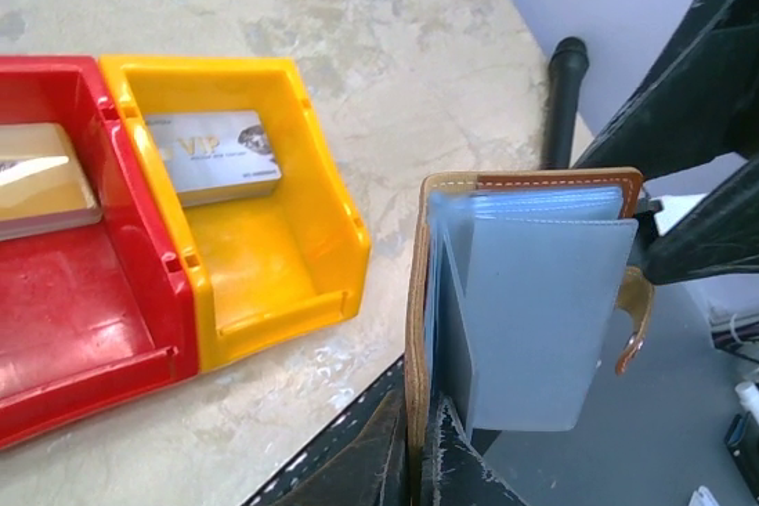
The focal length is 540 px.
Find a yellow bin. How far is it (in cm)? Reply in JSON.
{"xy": [277, 263], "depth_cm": 40.2}
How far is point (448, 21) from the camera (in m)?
0.598
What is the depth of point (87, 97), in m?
0.284
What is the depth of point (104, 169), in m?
0.300
